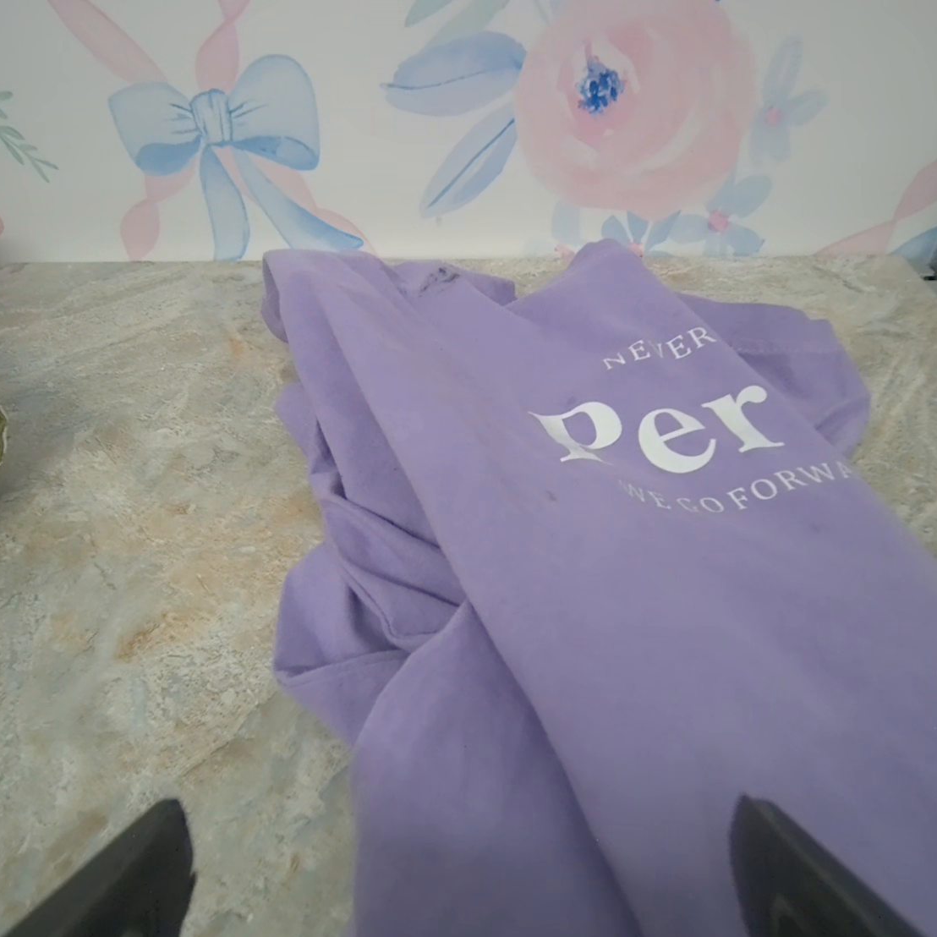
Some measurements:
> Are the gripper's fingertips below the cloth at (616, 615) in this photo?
yes
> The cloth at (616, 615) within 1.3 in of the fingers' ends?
no
